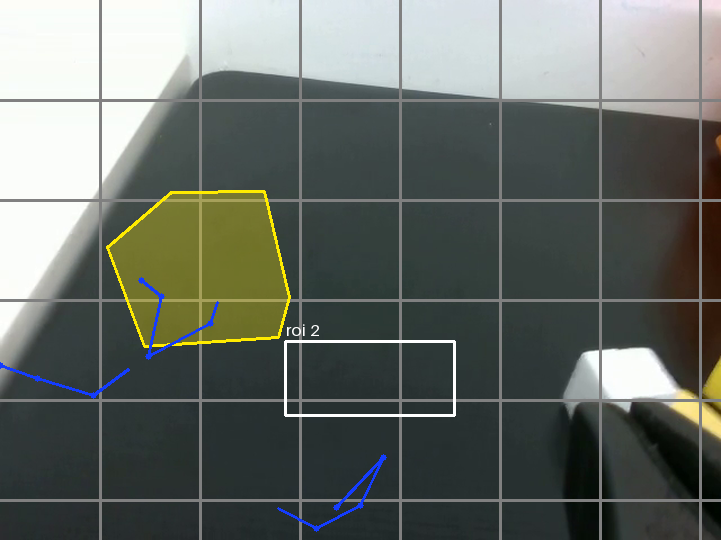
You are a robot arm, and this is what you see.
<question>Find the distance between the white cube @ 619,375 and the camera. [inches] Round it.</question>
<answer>12 in</answer>
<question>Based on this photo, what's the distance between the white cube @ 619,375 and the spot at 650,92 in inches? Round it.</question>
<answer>13 in</answer>
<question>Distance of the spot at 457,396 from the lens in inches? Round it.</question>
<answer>12 in</answer>
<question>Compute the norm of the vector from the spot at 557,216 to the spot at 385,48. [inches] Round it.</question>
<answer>8 in</answer>
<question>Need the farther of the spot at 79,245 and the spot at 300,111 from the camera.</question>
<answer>the spot at 300,111</answer>
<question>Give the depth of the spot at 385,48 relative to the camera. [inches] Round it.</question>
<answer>21 in</answer>
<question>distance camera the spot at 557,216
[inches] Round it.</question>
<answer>17 in</answer>
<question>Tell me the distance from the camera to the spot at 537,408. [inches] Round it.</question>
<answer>12 in</answer>
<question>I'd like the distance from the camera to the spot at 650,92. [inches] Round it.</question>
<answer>22 in</answer>
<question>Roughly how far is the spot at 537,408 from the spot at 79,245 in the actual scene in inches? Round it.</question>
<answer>10 in</answer>
